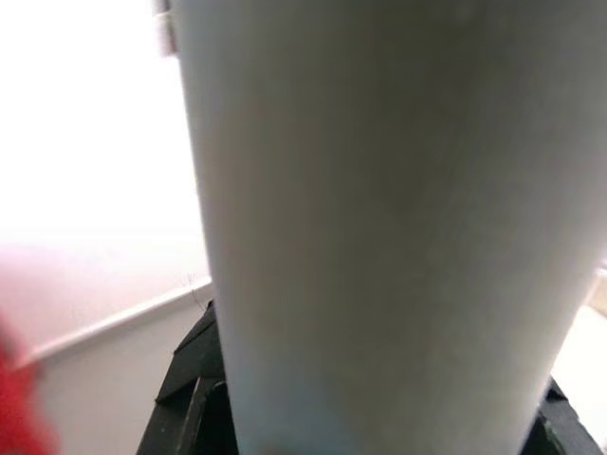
the pale leg located at (389, 228) depth value - 4 centimetres
depth at the surface at (220, 429) - 6 centimetres
spatial distance the pale leg located at (389, 228) to the surface at (191, 407) - 5 centimetres
the surface at (522, 161)-the surface at (215, 401) closer to camera - the surface at (522, 161)
spatial distance the surface at (522, 161) to the surface at (517, 366) - 3 centimetres
depth of the surface at (592, 279) - 5 centimetres
the surface at (314, 169)–the surface at (220, 429) distance - 5 centimetres
camera depth of the surface at (314, 169) - 4 centimetres
